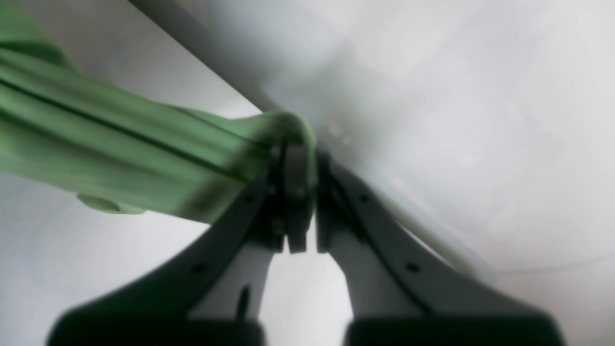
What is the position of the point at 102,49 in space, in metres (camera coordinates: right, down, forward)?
(-0.333, -0.201, 0.421)

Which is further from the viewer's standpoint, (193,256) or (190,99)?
(190,99)

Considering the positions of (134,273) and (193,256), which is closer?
(193,256)

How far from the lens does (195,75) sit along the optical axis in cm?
46.7

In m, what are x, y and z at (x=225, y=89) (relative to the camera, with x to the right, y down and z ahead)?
(-0.151, -0.153, 0.479)

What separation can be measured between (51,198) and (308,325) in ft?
1.271

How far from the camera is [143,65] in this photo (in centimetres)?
43.7

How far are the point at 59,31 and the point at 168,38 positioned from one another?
0.155m

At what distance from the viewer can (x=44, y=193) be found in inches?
13.09

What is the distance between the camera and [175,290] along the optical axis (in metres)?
0.051

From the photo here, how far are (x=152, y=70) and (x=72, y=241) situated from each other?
28.5 cm

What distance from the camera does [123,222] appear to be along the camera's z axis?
35.5 cm

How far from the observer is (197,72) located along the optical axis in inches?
18.51

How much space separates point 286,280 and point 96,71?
0.436 meters

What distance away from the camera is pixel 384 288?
0.199 feet

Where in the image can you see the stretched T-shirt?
(120, 144)

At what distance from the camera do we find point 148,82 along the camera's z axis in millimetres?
429

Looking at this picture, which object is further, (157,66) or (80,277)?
(157,66)
